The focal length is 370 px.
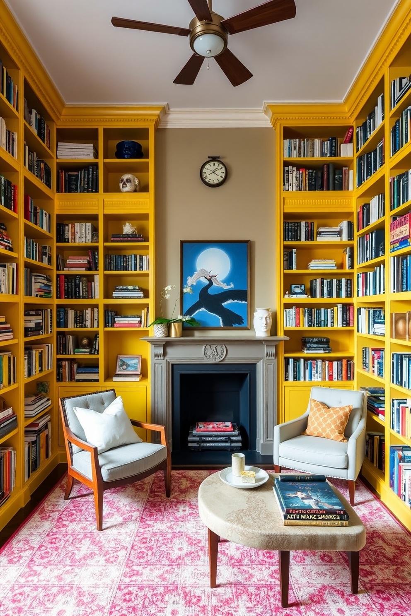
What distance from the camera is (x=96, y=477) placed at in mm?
2422

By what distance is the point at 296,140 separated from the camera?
12.1ft

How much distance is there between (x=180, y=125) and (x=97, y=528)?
3.59 metres

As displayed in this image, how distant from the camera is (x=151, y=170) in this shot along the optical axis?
3.68 m

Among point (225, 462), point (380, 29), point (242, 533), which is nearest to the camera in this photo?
point (242, 533)

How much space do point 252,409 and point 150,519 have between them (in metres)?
1.50

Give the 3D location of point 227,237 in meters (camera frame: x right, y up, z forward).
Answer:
(0.22, 0.72, 3.81)

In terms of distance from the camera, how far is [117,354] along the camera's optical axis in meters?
3.89

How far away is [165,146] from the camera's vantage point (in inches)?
150

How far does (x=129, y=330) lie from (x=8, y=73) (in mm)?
2324

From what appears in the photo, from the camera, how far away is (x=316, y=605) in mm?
1846

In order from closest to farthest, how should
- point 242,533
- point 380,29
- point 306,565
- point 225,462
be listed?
1. point 242,533
2. point 306,565
3. point 380,29
4. point 225,462

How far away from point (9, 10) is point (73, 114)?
118 centimetres

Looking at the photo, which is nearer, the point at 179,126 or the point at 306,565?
the point at 306,565

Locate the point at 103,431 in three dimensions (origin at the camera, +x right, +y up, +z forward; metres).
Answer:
(-0.75, -0.91, 2.75)

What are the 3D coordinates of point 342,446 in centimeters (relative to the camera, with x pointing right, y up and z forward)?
(102, -103, 279)

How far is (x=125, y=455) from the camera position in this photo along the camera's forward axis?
8.76 ft

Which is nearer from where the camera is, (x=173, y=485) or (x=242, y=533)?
(x=242, y=533)

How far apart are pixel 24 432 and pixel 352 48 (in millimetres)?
3998

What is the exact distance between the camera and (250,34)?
2.62 meters

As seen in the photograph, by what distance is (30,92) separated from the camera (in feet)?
10.4

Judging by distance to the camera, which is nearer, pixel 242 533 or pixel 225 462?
pixel 242 533

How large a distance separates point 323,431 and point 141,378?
1.80m
